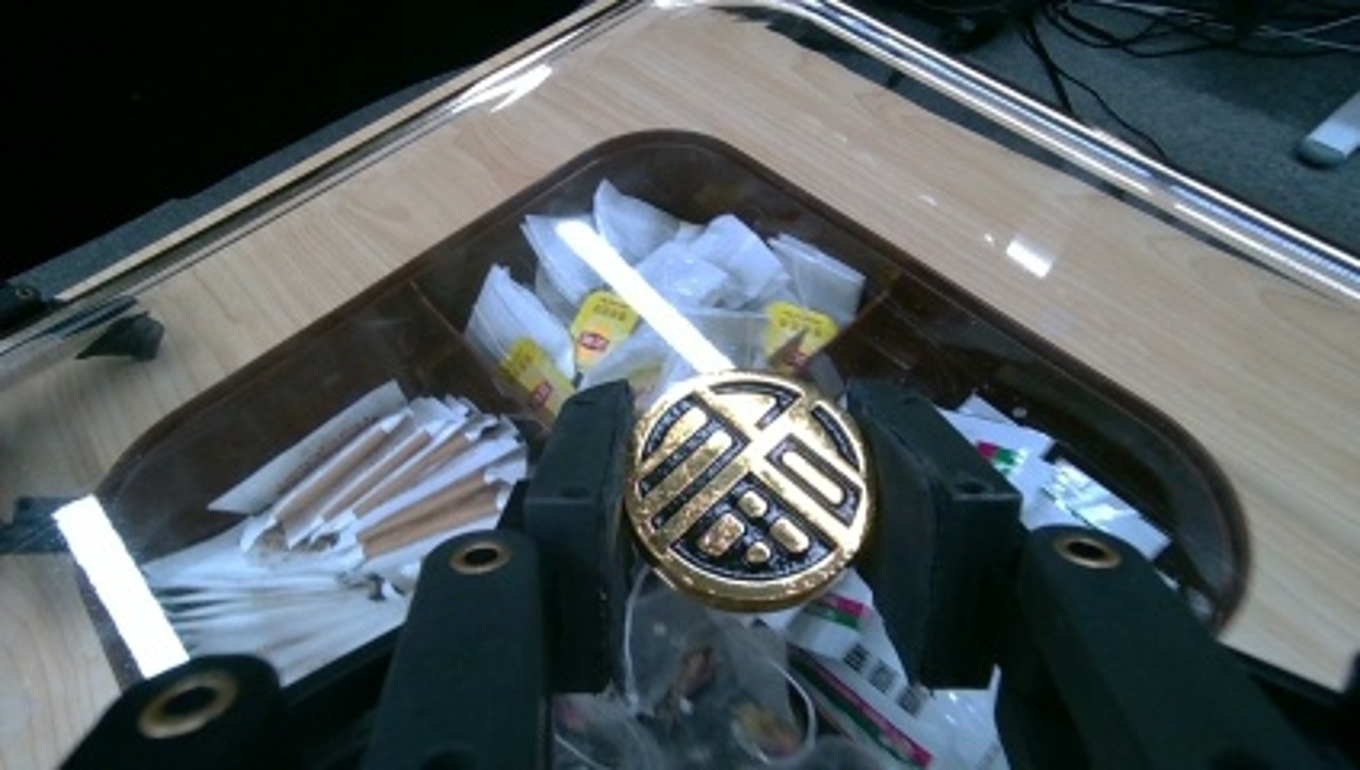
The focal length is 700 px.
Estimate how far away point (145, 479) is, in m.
0.217
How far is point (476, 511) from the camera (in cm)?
21.5
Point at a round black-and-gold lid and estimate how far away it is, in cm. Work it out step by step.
Pixel: (748, 473)
Opposite edges: (747, 373), (747, 611)
Apparent span = 611 - 373 = 238 px
Physical span ≈ 3.2 cm
Distance from the camera = focal length · physical span / apparent span = 700 · 3.2 / 238 = 9.4 cm
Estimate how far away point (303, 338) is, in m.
0.239
